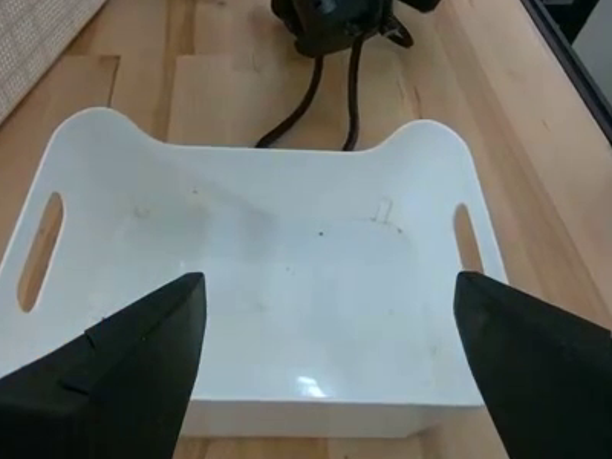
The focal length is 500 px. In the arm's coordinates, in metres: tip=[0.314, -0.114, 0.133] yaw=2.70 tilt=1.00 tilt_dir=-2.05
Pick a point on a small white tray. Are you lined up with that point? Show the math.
Small white tray: at (253, 260)
Going straight down, the gripper lands at: (299, 410)
Offset right in the image: about -0.022 m
Offset up in the image: about 0.097 m
Image right, in the arm's axes = (cos(yaw), sin(yaw)) = (cos(2.70), sin(2.70)) = (-0.904, 0.427)
Image up, in the arm's axes = (-sin(yaw), cos(yaw)) = (-0.427, -0.904)
Move = offset right * image right + offset up * image up = -0.022 * (-0.904, 0.427) + 0.097 * (-0.427, -0.904) = (-0.022, -0.097) m
New position = tip + move = (0.314, -0.114) + (-0.022, -0.097) = (0.292, -0.211) m
Distance to move = sqrt((-0.022)^2 + (-0.097)^2) = 0.099 m
Lined up (within 0.02 m)? 0.099 >= 0.02, so no
